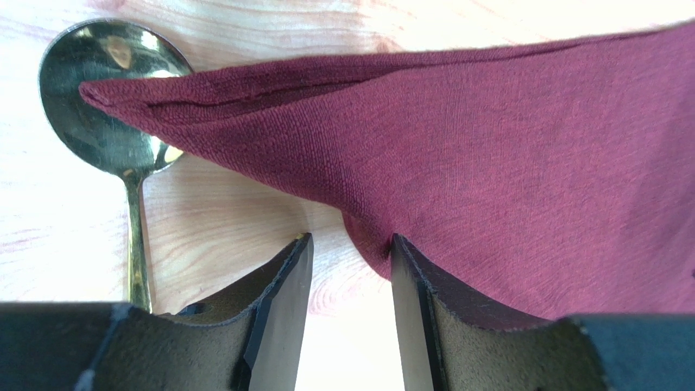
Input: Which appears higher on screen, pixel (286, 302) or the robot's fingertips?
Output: The robot's fingertips
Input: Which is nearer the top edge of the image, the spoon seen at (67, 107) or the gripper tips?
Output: The spoon seen at (67, 107)
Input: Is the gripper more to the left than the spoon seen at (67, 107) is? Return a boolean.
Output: False
